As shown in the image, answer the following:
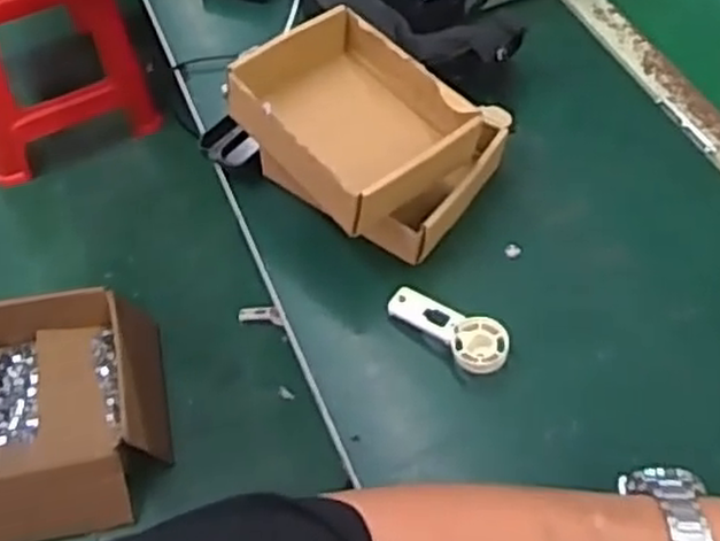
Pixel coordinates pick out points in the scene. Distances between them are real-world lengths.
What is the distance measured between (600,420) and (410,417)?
0.441 ft

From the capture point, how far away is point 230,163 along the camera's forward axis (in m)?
0.719

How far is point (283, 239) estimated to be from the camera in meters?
0.705

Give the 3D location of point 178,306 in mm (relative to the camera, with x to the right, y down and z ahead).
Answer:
(-317, 59, 1448)

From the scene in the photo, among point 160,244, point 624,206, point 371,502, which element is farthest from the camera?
point 160,244

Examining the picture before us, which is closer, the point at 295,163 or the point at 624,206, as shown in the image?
the point at 295,163

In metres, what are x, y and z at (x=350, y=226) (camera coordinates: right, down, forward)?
(-0.008, -0.034, 0.637)

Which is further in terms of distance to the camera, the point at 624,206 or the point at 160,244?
the point at 160,244

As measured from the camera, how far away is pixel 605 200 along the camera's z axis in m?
0.733

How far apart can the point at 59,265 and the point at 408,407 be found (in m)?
1.064

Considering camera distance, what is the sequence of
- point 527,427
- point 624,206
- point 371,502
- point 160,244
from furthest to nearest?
1. point 160,244
2. point 624,206
3. point 527,427
4. point 371,502

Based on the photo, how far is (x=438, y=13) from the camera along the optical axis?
31.12 inches

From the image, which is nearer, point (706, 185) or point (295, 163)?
point (295, 163)

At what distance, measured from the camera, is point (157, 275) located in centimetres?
149.7

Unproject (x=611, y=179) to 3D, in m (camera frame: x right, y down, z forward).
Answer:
(0.214, -0.081, 0.745)

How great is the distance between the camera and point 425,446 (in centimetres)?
62.7

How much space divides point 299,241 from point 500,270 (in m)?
0.165

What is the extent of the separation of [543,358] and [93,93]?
1.164 meters

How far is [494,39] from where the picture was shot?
74.8cm

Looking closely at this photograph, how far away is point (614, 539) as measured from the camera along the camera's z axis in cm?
50.0

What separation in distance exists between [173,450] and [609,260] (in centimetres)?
84.9

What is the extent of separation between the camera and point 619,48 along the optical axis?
83.8 centimetres

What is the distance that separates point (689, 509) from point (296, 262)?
33.3 centimetres
